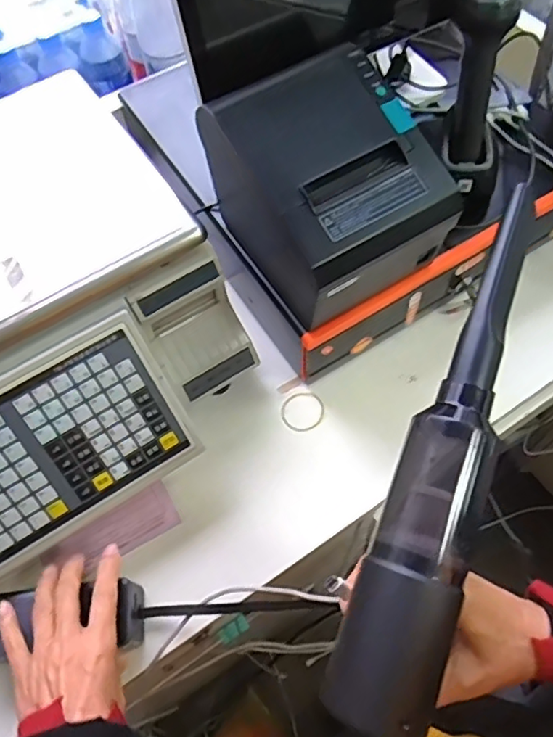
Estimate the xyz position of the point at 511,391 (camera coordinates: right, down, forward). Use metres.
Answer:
(0.310, 0.030, 0.747)

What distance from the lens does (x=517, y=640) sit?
345 millimetres

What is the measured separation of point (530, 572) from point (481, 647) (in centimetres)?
106.5

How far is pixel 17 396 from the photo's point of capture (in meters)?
0.440

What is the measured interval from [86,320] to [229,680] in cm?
93.5

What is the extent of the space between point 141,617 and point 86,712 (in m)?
0.111

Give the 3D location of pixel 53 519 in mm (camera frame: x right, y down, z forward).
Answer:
(-184, 124, 467)

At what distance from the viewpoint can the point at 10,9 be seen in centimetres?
76.8

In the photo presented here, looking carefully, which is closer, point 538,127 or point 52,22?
point 538,127

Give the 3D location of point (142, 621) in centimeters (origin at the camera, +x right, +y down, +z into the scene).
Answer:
(-11.8, 22.2, 49.9)

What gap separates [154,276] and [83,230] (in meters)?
0.071

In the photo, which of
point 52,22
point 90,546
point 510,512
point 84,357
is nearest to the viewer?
point 84,357

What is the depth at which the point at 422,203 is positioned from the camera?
1.492 ft

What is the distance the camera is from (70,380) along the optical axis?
0.451 meters

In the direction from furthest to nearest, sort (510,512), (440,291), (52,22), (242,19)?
(242,19)
(510,512)
(52,22)
(440,291)

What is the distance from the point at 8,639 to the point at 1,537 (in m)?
0.078

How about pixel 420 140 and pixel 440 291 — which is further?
pixel 440 291

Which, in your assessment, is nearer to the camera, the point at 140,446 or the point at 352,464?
the point at 140,446

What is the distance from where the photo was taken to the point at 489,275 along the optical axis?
35.3 cm

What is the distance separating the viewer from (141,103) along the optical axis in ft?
2.177

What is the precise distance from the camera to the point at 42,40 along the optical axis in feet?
2.413

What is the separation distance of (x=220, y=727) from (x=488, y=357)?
0.937 m

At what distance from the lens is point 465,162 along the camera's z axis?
54.5 centimetres
